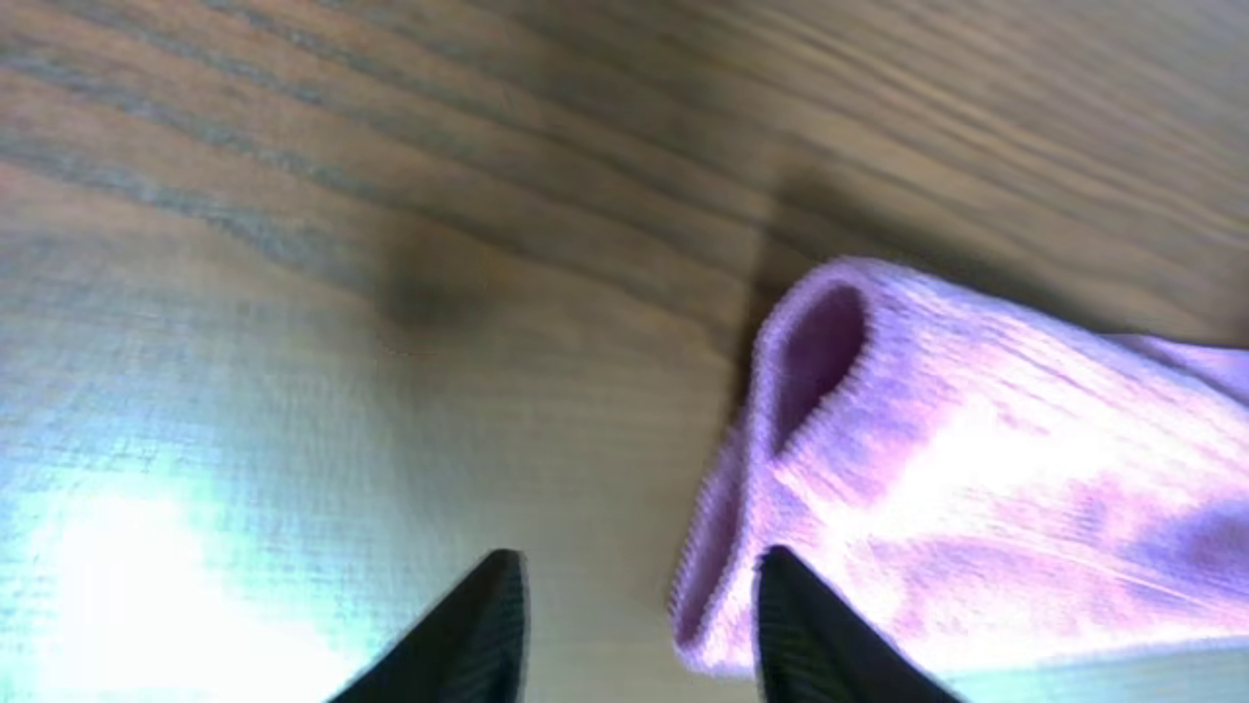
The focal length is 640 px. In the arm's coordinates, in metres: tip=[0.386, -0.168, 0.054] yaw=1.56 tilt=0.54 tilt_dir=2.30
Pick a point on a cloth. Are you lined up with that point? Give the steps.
Cloth: at (986, 457)
Going straight down, the gripper lands at: (520, 468)
Error right in the picture ≈ 0.129 m
Error up in the picture ≈ -0.004 m
Picture right, in the arm's axes = (cos(yaw), sin(yaw)) = (cos(1.56), sin(1.56)) = (0.011, 1.000)
Picture up, in the arm's axes = (-sin(yaw), cos(yaw)) = (-1.000, 0.011)
Move = error right × picture right + error up × picture up = 0.129 × (0.011, 1.000) + (-0.004) × (-1.000, 0.011) = (0.005, 0.129) m
Goal = tip + move = (0.386, -0.168) + (0.005, 0.129) = (0.391, -0.039) m
Distance to move = √(0.005² + 0.129²) = 0.129 m
Lined up (within 0.02 m)? 0.129 ≥ 0.02, so no
